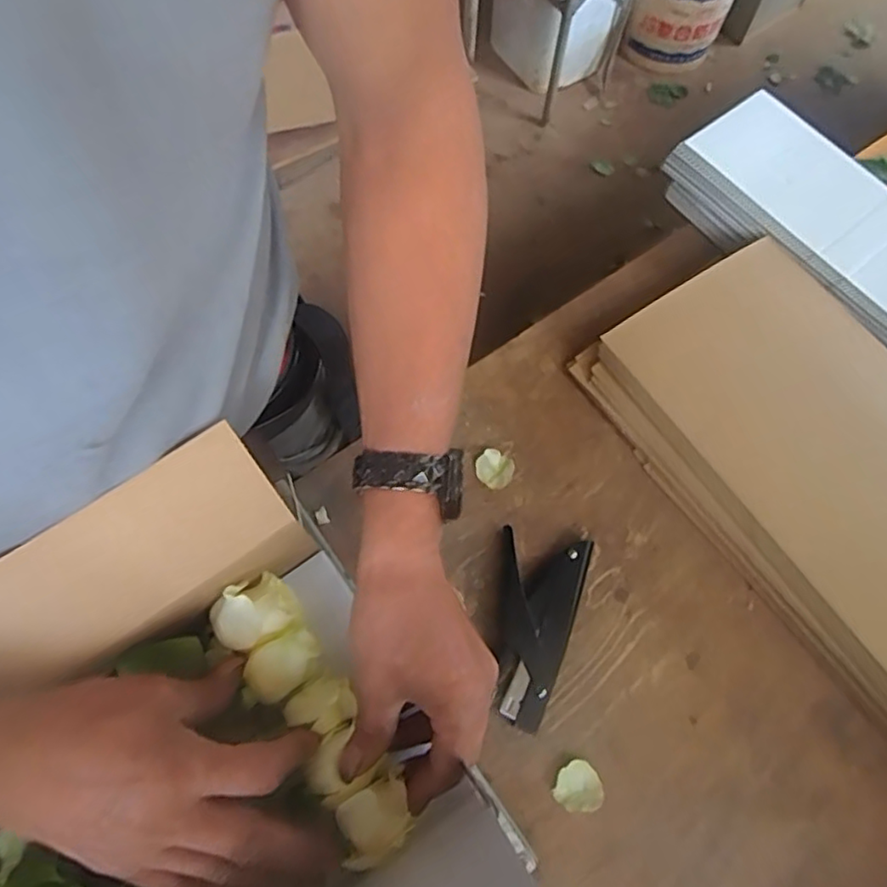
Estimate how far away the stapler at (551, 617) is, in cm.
49.7
